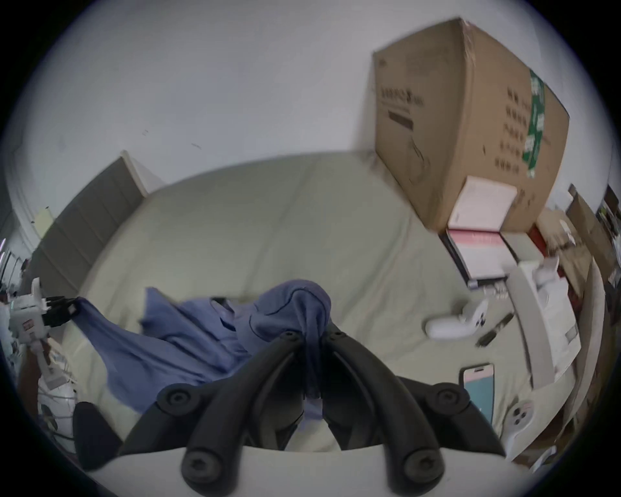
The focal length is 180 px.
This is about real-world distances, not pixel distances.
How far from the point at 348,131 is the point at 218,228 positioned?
0.719 meters

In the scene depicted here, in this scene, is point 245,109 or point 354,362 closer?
point 354,362

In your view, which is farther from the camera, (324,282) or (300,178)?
(300,178)

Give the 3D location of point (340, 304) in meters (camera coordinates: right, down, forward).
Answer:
(0.051, 0.096, 0.300)

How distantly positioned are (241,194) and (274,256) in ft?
1.108

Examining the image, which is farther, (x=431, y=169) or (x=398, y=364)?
(x=431, y=169)

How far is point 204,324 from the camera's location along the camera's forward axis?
0.278m

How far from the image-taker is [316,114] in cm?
69.7

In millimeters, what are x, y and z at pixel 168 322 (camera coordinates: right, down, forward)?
(-287, 149, 281)

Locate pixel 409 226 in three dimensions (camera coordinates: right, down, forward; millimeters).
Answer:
(247, -56, 411)

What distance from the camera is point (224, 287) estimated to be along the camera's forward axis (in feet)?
1.134

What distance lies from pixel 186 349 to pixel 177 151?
1051 millimetres

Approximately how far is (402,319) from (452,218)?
0.940 feet

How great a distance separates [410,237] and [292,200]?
0.340m

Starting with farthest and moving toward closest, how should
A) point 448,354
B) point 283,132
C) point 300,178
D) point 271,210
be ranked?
point 283,132
point 300,178
point 271,210
point 448,354

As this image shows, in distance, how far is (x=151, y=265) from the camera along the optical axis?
0.416 metres

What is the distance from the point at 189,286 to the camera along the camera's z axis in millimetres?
353

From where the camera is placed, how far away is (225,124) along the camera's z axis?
70.6 cm

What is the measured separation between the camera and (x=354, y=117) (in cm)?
70.0

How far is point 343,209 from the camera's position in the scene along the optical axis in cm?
47.5

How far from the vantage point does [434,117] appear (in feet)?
0.908

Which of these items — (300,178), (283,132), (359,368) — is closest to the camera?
(359,368)

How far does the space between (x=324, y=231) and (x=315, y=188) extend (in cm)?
20.5
